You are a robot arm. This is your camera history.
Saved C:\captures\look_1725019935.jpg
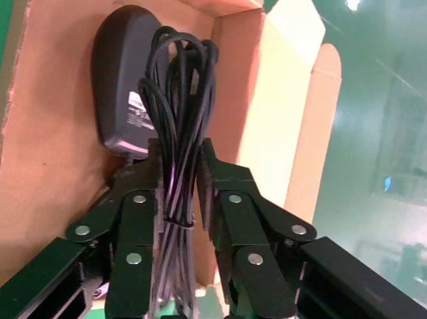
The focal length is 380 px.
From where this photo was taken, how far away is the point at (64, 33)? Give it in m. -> 0.240
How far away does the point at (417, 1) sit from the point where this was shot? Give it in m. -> 0.670
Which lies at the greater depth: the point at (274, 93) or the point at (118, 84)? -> point at (274, 93)
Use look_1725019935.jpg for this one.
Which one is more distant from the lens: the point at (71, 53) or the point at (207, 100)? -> point at (71, 53)
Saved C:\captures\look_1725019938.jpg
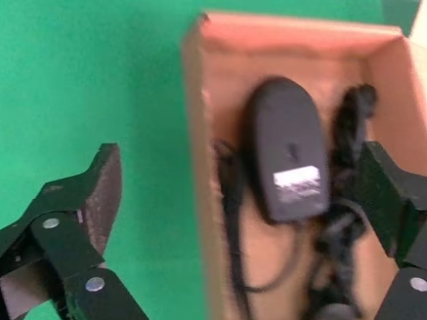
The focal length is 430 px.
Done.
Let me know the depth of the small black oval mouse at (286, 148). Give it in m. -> 0.305
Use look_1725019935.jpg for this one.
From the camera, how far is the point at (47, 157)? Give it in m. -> 0.245
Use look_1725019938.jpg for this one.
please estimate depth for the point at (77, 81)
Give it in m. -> 0.290
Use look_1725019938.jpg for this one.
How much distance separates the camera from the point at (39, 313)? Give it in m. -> 0.257
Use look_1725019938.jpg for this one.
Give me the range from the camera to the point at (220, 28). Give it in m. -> 0.294
